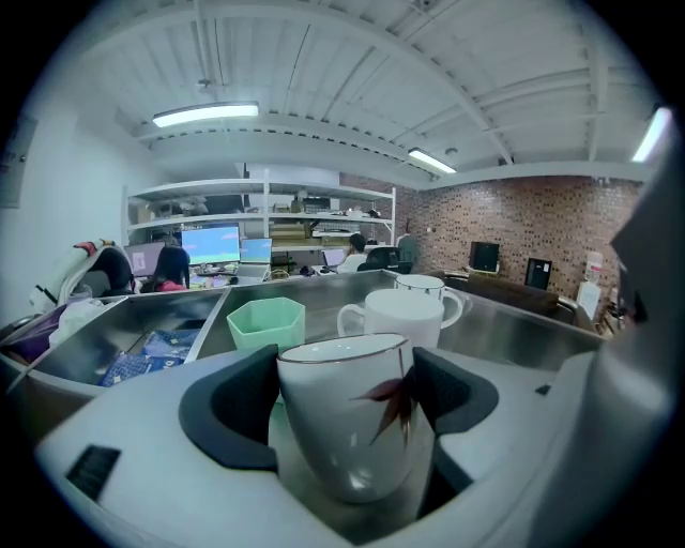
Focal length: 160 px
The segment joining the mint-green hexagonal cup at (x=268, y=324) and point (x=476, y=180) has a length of 164 in.
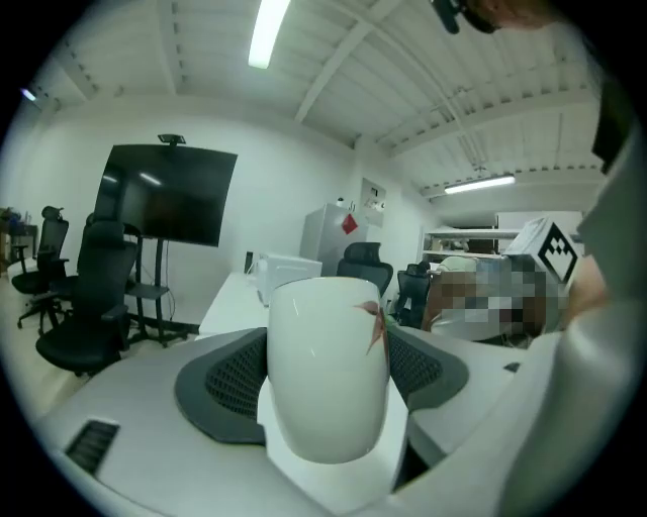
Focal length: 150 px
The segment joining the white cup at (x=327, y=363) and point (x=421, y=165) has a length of 126 in.
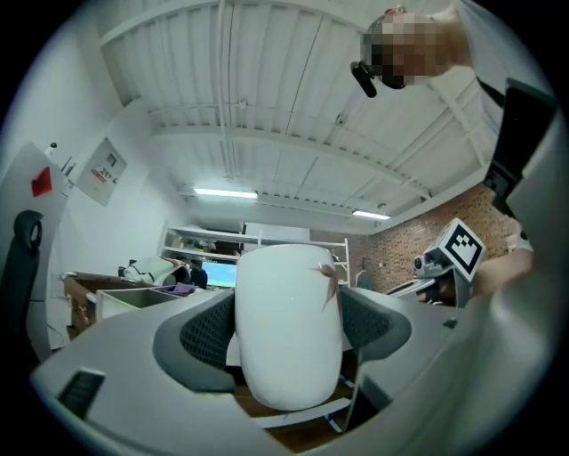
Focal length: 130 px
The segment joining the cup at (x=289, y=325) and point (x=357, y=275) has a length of 211 in.
